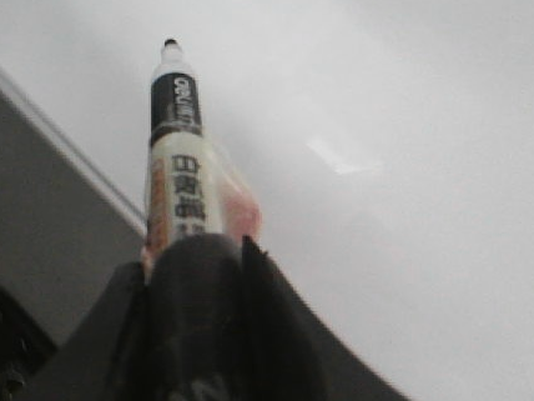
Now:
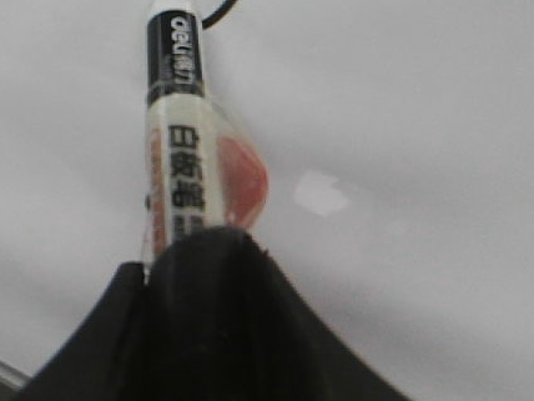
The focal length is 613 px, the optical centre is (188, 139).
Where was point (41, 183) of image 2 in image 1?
[209, 57]
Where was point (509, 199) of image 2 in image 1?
[526, 156]
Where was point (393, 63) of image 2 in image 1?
[491, 53]
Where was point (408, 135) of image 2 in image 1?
[481, 99]
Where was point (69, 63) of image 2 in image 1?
out of view
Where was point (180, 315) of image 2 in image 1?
on the gripper
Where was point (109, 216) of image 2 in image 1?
[248, 95]
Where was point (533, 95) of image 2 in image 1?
out of view
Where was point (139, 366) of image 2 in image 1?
on the gripper
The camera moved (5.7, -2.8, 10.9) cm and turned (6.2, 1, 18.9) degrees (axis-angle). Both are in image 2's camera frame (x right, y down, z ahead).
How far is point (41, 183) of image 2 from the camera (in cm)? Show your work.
Same point in image 1: (209, 57)
Lens distortion: small
Without the rotation = (209, 57) rotated by (-6.2, -1, -18.9) degrees = (182, 122)
Shift in x = 182 − 41 = 141 px
Pixels from centre = 182 − 188 = -6 px
Depth = (focal length × move right − pixels from centre × move ahead) ÷ shift = (613 × 5.7 − (-6) × 10.9) ÷ 141 = (3494.1 − (-65.4)) ÷ 141 = 3559.5 ÷ 141 = 25.2 cm
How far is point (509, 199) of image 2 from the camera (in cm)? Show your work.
Same point in image 1: (526, 156)
Lens distortion: small
Without the rotation = (526, 156) rotated by (-6.2, -1, -18.9) degrees = (510, 113)
Shift in y = 113 − 199 = -86 px
Pixels from centre = 113 − 139 = -26 px
Depth = (focal length × move down − pixels from centre × move ahead) ÷ shift = (613 × (-2.8) − (-26) × 10.9) ÷ (-86) = (-1716.4 − (-283.4)) ÷ (-86) = -1433 ÷ (-86) = 16.7 cm
